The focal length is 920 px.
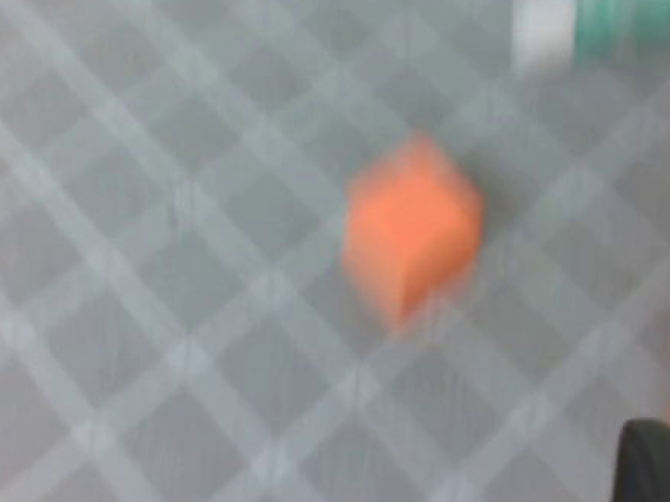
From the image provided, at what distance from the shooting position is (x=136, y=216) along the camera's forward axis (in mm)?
379

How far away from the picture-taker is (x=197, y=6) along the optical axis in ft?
1.413

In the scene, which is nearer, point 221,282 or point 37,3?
point 221,282

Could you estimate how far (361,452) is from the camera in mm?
334

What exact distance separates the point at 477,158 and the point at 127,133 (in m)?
0.150

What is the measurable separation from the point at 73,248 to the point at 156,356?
0.059 m

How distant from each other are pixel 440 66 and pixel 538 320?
5.08 inches

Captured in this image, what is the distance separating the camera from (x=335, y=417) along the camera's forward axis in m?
0.340

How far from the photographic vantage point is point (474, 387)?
0.347 metres

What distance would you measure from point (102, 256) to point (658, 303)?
8.72 inches

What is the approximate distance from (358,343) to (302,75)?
131mm

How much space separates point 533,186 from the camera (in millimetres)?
389

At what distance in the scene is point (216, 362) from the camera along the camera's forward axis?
350 mm

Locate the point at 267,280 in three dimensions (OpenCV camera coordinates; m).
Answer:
(-0.027, 0.012, 0.367)

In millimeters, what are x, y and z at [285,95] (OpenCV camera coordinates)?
(-22, -69, 409)

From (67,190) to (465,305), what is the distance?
0.169 metres

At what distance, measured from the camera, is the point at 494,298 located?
1.196 feet

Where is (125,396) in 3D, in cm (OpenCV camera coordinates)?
(-7.7, 5.3, 34.3)

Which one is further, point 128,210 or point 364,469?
point 128,210

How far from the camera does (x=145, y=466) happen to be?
1.083 ft

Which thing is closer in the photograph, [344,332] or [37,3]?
[344,332]
